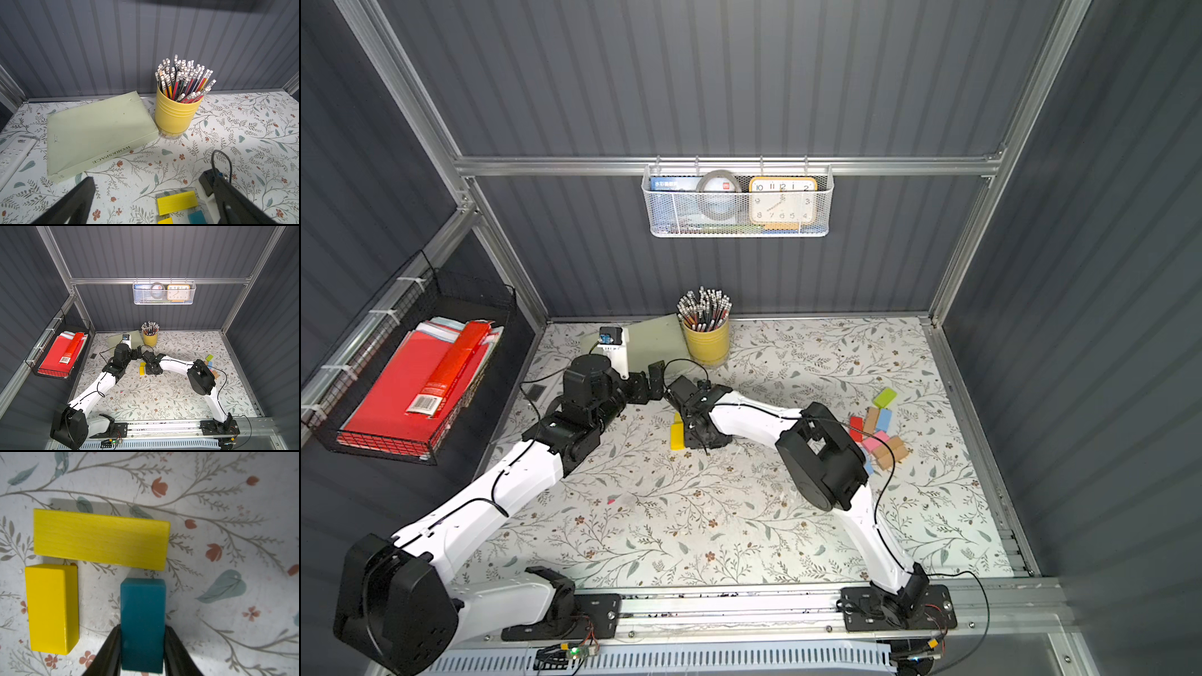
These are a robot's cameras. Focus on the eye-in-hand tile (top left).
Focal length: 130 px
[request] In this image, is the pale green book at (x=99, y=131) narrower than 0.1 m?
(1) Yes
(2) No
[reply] (2) No
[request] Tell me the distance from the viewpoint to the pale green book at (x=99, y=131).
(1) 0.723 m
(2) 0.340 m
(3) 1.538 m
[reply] (2) 0.340 m
